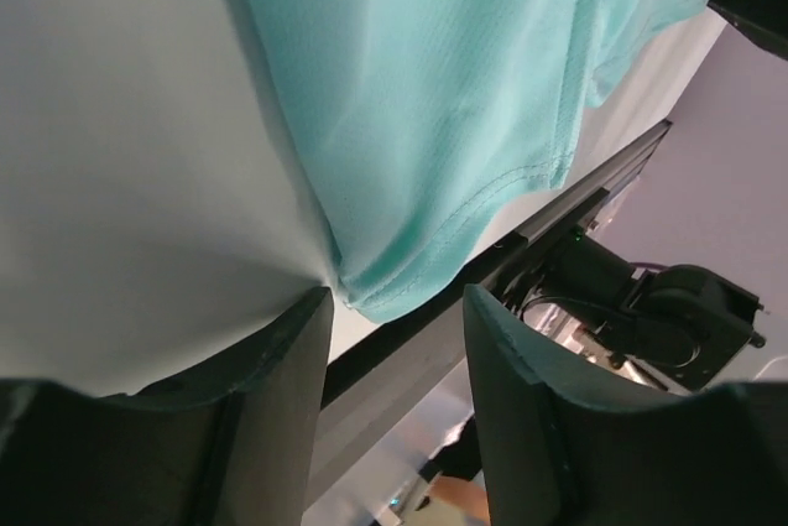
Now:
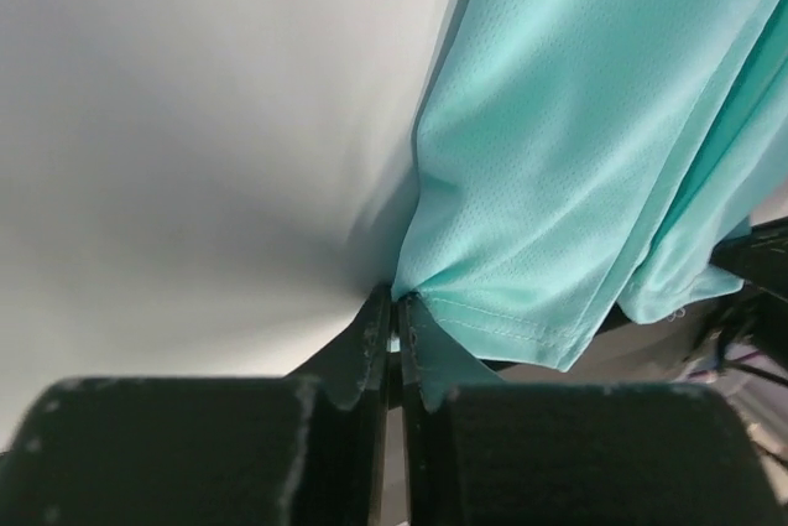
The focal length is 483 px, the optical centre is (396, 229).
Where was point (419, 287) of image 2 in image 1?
moved
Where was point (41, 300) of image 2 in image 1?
out of view
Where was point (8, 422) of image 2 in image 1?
out of view
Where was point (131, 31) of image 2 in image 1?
out of view
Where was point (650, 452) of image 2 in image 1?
on the gripper
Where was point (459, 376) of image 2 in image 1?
on the gripper
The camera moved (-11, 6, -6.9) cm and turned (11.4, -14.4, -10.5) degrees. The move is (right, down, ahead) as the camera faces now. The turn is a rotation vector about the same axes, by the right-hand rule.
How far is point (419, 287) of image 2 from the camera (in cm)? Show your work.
Match in image 1: it moved, so can't triangulate
Estimated depth ≈ 14.1 cm
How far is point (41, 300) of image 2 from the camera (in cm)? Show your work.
Match in image 1: out of view, so can't triangulate
Estimated depth ≈ 9.3 cm
